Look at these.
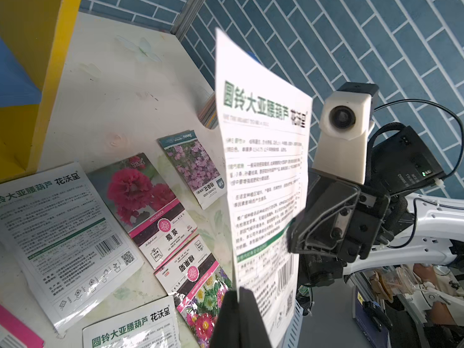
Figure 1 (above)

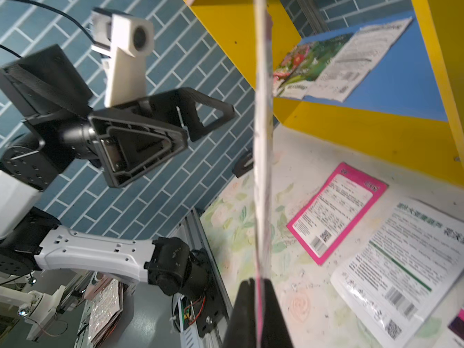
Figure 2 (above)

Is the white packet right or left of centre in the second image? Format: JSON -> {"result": "right"}
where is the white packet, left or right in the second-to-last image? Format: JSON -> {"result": "left"}
